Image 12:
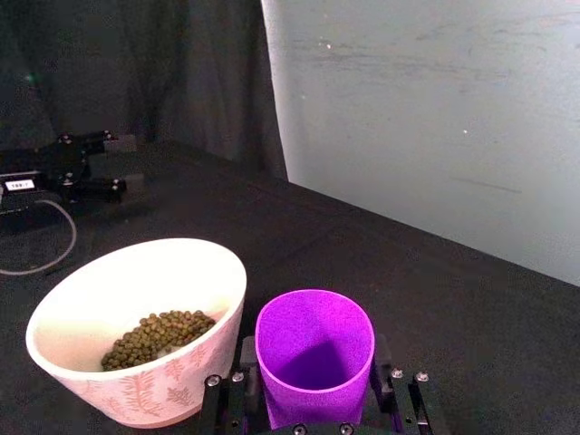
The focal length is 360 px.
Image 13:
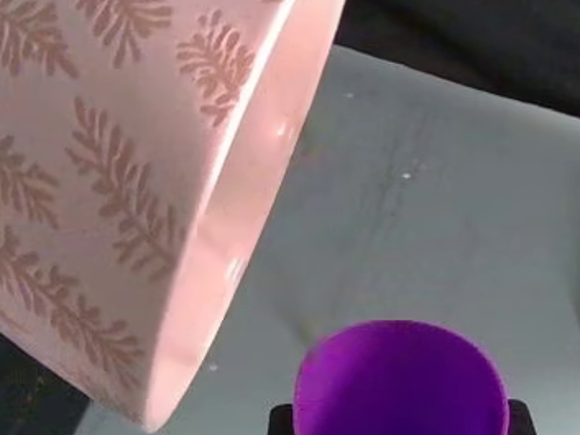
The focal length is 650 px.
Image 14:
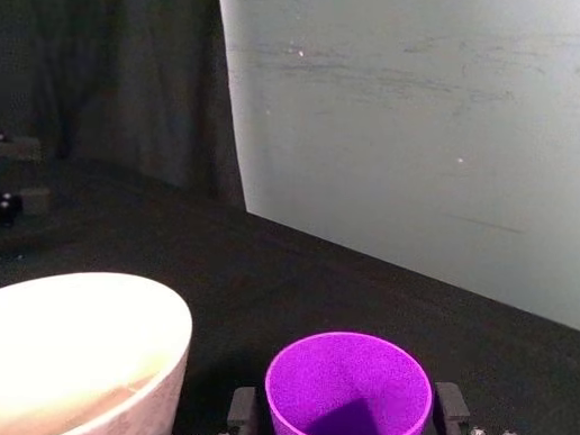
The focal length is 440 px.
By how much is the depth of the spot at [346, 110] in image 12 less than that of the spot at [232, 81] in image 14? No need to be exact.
13 centimeters
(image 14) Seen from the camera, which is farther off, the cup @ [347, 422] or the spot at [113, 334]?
the spot at [113, 334]
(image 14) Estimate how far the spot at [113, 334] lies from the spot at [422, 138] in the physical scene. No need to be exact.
about 56 centimeters
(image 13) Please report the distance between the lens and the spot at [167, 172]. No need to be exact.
about 10 centimeters
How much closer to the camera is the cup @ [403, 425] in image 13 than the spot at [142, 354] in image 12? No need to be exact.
9 centimeters
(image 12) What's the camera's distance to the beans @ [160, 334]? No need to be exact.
about 28 centimeters
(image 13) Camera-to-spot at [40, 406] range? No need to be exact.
about 34 centimeters
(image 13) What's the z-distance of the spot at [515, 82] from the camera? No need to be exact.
about 83 centimeters
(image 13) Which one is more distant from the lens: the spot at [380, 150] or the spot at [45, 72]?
the spot at [380, 150]
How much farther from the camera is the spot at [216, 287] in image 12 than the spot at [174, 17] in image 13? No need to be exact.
18 centimeters
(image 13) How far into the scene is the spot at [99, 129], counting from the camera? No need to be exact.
about 10 centimeters
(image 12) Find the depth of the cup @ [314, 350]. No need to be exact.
about 17 centimeters
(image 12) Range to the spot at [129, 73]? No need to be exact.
about 77 centimeters
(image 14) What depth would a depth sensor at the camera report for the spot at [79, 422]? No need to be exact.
about 25 centimeters
